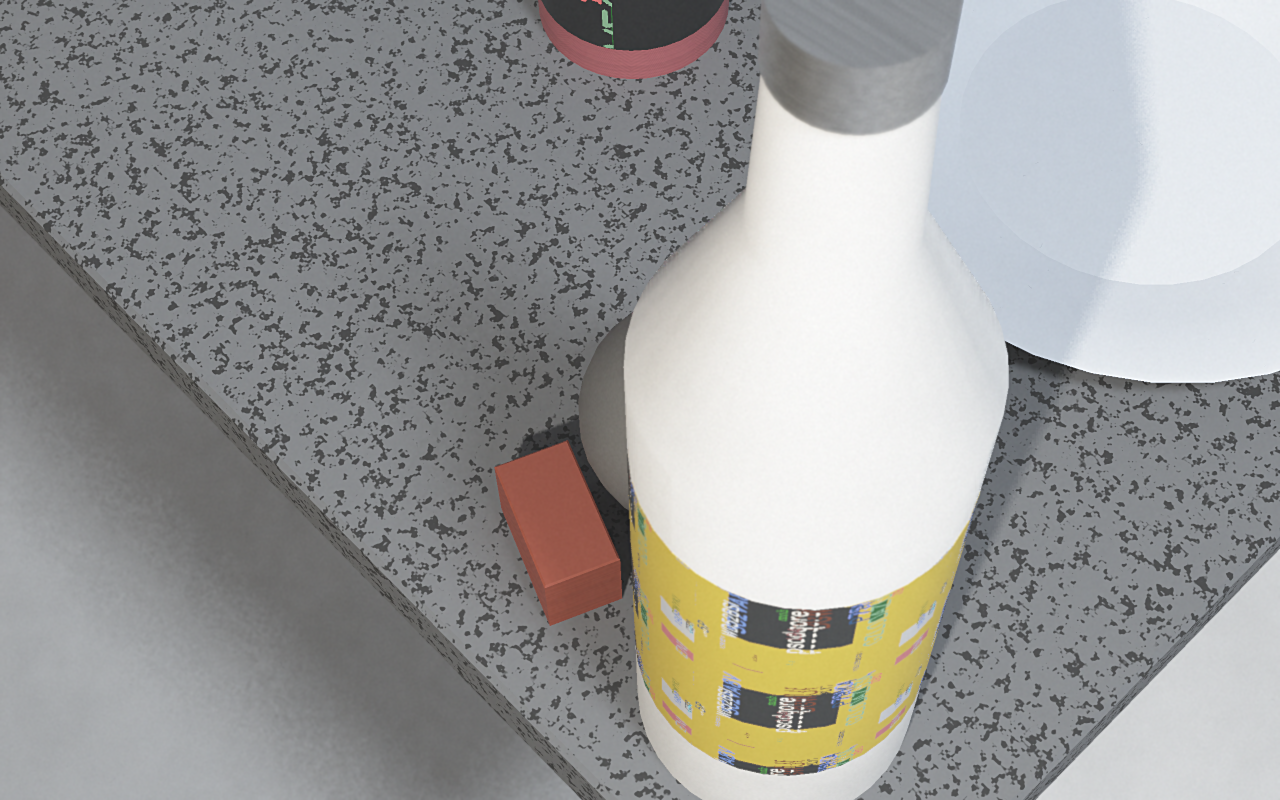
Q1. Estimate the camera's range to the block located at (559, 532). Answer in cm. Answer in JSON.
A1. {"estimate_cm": 56.6}

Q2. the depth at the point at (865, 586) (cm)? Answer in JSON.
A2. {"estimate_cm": 41.7}

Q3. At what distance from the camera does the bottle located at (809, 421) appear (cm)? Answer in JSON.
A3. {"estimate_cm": 37.5}

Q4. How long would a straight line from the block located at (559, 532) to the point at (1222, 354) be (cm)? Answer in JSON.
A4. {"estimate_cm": 20.1}

